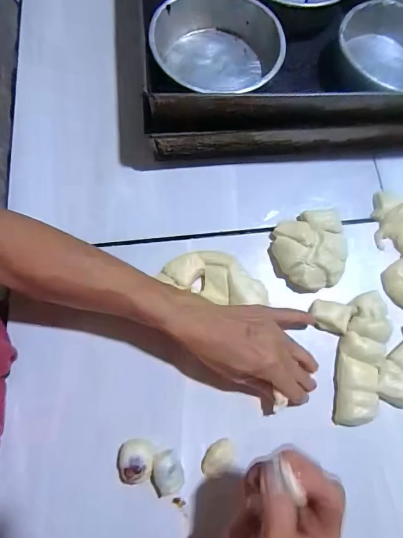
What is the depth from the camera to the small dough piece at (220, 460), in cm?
37.3
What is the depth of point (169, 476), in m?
0.347
